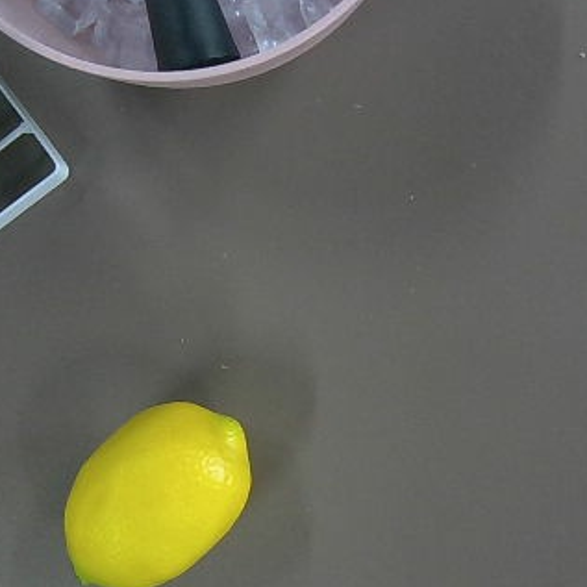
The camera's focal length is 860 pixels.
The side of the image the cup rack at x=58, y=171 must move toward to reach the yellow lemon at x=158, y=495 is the right.
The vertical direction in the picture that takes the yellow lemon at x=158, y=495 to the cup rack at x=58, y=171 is up.
